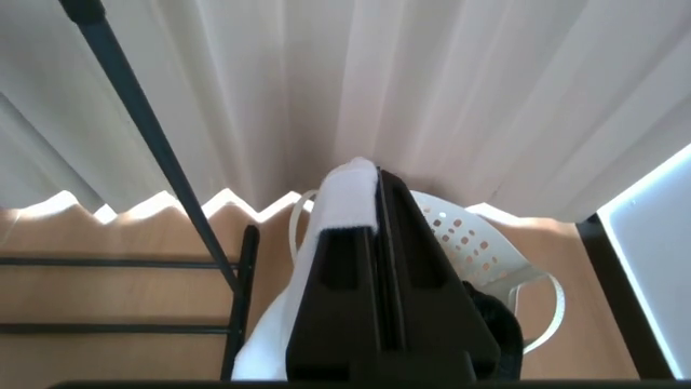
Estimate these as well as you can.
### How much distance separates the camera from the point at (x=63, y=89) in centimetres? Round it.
About 68 cm

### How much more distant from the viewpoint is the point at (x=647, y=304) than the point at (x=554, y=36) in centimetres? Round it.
About 30 cm

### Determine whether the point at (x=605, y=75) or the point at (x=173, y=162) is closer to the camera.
The point at (x=173, y=162)

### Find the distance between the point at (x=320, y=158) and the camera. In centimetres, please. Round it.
About 85 cm

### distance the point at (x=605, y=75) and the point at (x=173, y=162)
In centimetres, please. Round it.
About 73 cm

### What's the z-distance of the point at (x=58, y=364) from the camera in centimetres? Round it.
About 79 cm

